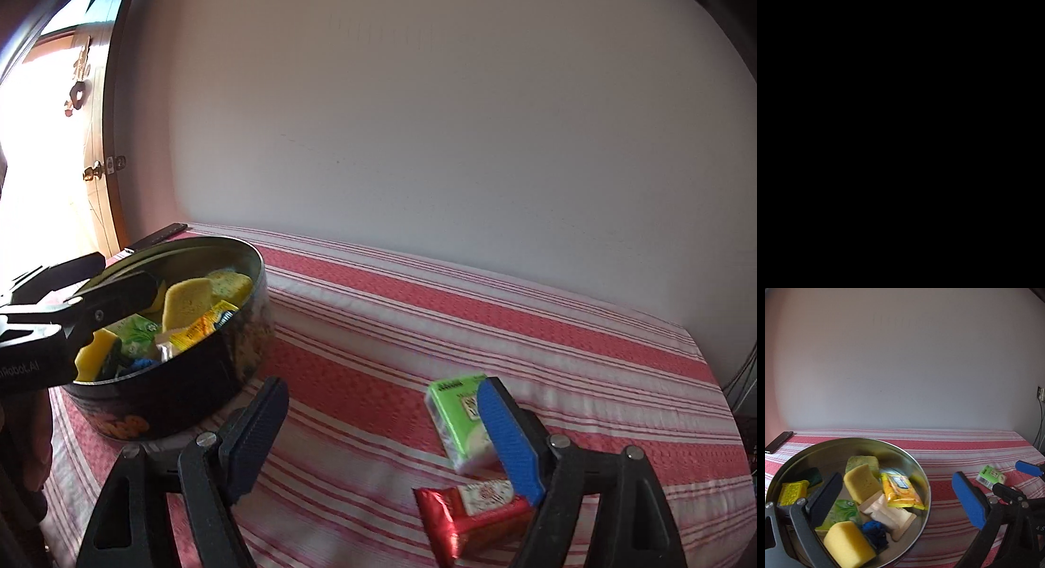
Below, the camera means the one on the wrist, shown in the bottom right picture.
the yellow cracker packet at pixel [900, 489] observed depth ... 7.3 in
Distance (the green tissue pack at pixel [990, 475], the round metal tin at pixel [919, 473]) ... 6.5 in
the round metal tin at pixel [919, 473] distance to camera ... 7.7 in
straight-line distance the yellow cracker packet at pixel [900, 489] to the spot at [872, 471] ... 2.8 in
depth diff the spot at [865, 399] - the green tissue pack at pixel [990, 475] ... 8.6 in
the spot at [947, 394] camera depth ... 18.1 in
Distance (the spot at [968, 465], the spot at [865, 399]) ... 15.2 in
